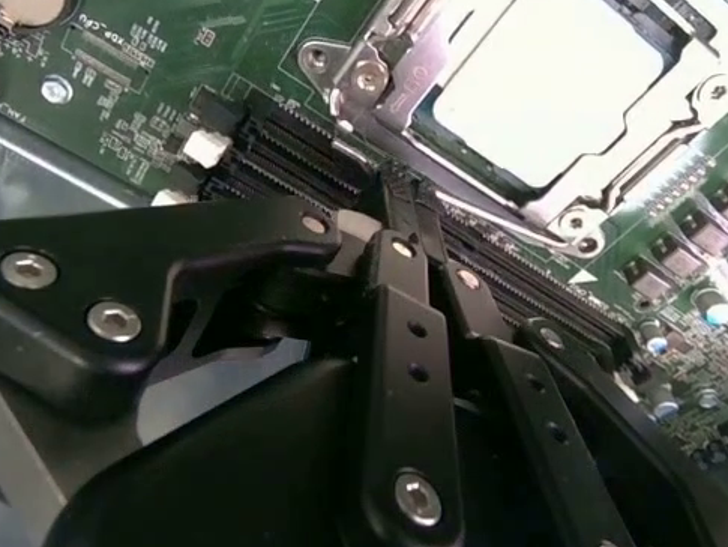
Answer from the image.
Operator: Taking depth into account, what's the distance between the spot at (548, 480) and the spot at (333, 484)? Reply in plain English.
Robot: Somewhere around 0.027 meters.
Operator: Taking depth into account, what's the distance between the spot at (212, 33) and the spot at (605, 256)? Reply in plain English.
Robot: Somewhere around 0.126 meters.
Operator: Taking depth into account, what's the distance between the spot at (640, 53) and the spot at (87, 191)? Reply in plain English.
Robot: Somewhere around 0.145 meters.
